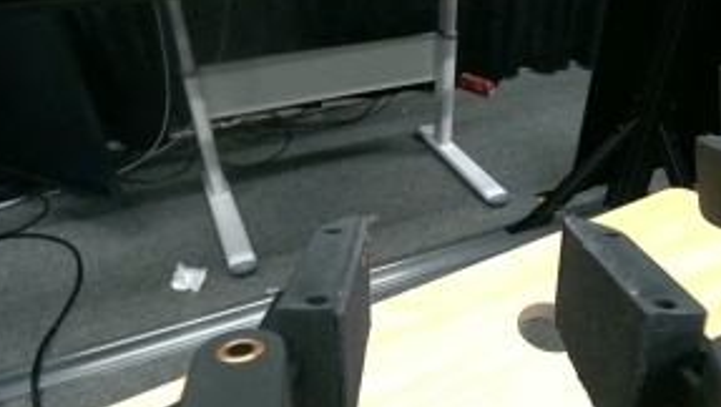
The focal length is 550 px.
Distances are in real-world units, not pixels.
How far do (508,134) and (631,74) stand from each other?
63.4 centimetres

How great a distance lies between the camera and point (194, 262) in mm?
1420

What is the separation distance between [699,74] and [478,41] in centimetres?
103.6

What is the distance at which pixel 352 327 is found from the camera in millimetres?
82

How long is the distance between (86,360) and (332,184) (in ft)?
2.673

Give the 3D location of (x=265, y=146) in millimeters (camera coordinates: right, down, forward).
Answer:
(-319, -190, 1913)

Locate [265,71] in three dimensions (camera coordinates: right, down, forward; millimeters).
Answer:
(-260, -365, 1568)

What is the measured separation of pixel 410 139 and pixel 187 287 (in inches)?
36.74

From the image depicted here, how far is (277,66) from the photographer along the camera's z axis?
157.8 centimetres

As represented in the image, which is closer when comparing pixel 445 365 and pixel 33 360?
pixel 445 365

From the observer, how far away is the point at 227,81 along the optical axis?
5.059 ft

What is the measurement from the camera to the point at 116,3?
0.830 meters

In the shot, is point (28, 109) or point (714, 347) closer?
point (714, 347)

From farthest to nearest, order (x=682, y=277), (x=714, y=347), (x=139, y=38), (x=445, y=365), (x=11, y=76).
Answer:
1. (x=139, y=38)
2. (x=11, y=76)
3. (x=682, y=277)
4. (x=445, y=365)
5. (x=714, y=347)

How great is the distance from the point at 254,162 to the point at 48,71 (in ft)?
2.155

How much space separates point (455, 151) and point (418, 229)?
37.5 cm

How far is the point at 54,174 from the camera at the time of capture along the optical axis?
153.6cm

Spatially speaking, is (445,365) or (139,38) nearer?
(445,365)

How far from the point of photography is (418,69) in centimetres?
176.3

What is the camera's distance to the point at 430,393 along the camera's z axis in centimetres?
35.9

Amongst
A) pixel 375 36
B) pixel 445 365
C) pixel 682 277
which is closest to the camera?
pixel 445 365

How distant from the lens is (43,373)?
3.798 feet

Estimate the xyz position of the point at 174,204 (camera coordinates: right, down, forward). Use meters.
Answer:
(-0.534, 0.006, 1.642)
